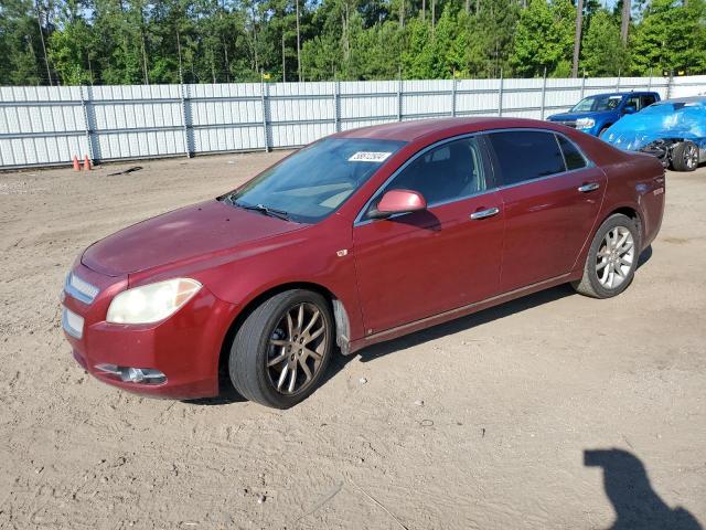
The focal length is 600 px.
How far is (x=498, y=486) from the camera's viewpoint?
290cm

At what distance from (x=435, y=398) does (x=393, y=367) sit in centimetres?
49

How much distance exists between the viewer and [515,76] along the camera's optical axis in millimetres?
43219

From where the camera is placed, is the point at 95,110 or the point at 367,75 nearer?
the point at 95,110

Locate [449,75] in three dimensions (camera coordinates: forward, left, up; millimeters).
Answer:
(45625, -7317, 14342)

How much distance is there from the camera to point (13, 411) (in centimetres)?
369

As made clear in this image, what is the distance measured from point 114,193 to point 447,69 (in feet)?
122

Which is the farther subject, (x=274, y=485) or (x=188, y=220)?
(x=188, y=220)

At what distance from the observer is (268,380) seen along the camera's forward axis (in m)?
3.44

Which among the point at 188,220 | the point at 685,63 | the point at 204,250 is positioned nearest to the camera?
the point at 204,250

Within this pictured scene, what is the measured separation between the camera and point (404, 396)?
3.76m

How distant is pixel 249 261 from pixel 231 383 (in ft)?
3.34

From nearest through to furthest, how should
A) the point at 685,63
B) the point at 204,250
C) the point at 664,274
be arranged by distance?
the point at 204,250 → the point at 664,274 → the point at 685,63

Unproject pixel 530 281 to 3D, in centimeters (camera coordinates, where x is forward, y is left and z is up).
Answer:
(467, -137, -12)

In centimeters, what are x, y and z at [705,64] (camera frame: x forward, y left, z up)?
(4106, -2405, 1366)

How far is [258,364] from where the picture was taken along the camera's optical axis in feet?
11.1

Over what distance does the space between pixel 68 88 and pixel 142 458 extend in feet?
55.1

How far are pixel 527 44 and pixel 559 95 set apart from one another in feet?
46.1

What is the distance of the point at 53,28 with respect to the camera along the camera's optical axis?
211ft

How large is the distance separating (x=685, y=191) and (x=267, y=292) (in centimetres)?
993

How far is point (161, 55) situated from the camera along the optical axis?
59969mm

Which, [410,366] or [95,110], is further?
[95,110]

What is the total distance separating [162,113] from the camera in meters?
19.2
